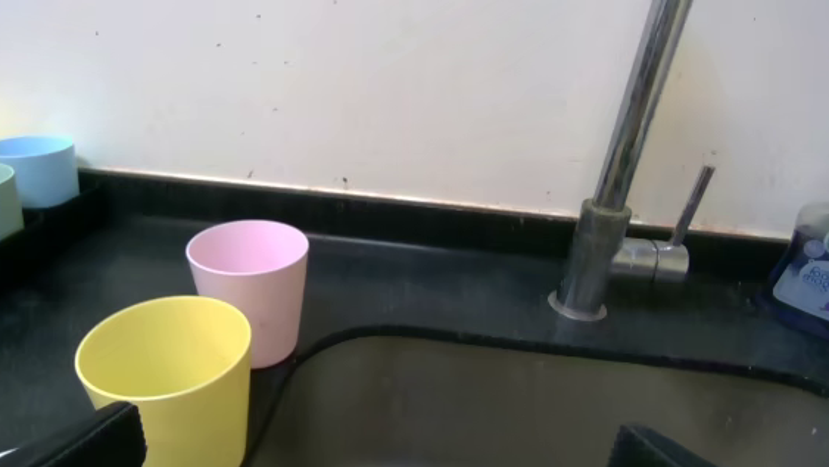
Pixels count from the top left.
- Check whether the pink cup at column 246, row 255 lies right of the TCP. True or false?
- False.
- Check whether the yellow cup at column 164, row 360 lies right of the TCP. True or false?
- False.
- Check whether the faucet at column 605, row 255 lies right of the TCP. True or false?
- True.
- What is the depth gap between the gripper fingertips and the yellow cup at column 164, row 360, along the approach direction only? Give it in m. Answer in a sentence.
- The approach-axis offset between the TCP and the yellow cup at column 164, row 360 is 0.139 m.
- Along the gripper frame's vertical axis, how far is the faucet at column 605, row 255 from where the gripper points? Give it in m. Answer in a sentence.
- For the arm to point straight at the faucet at column 605, row 255, its up/down shift in the gripper's own frame is 0.095 m down.
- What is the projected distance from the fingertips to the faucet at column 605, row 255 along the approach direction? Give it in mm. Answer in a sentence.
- The approach depth from the fingertips to the faucet at column 605, row 255 is about 275 mm.
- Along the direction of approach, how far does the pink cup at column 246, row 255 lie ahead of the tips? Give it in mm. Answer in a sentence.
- Ignoring sideways offset, the pink cup at column 246, row 255 is ahead of the fingertips along the gripper's axis by 237 mm.
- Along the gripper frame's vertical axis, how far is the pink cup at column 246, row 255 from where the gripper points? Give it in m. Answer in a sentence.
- The up/down move of the end effector in its own frame that lines it up with the pink cup at column 246, row 255 is 0.078 m down.
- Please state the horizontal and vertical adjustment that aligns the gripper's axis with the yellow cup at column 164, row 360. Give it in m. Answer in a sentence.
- The sideways and vertical offset from the gripper's axis to the yellow cup at column 164, row 360 is 0.120 m left and 0.094 m down.
